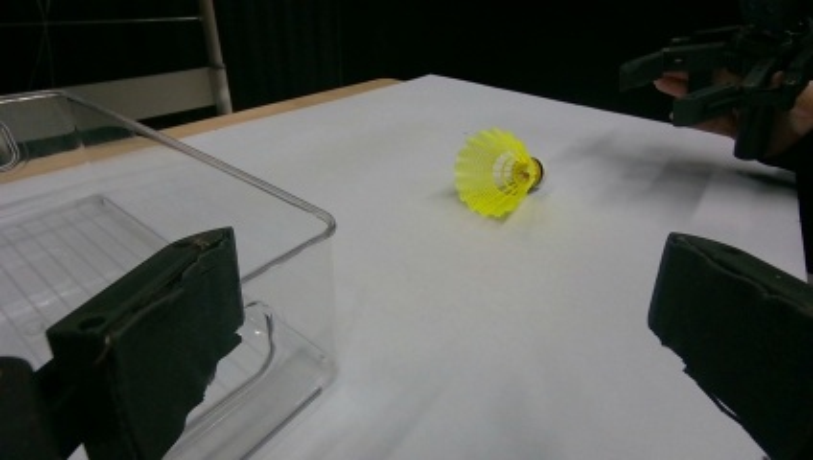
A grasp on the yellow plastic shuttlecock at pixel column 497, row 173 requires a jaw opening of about 6.3 cm.
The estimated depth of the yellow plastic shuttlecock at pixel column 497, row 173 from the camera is 32.3 cm.
